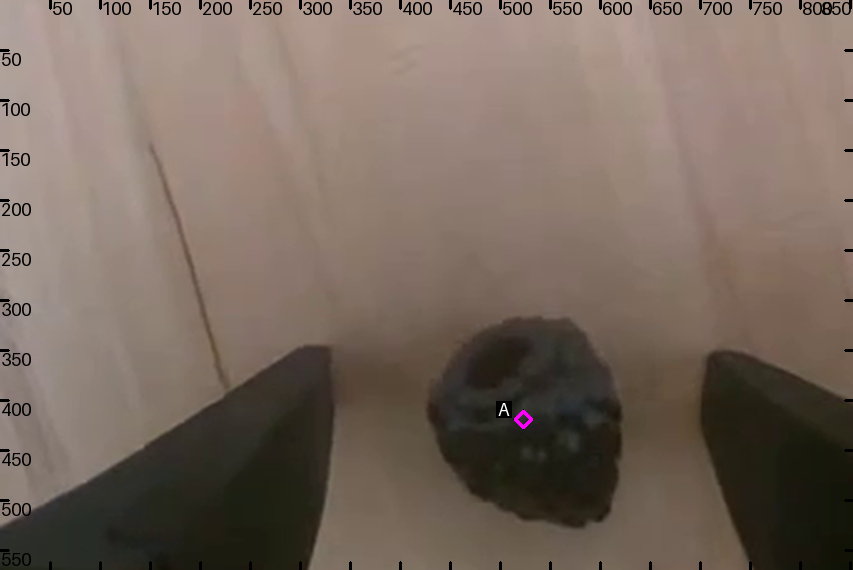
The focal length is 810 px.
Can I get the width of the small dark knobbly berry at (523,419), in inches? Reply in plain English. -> 0.9 inches
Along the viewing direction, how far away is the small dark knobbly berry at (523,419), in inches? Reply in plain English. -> It's 3.5 inches away.
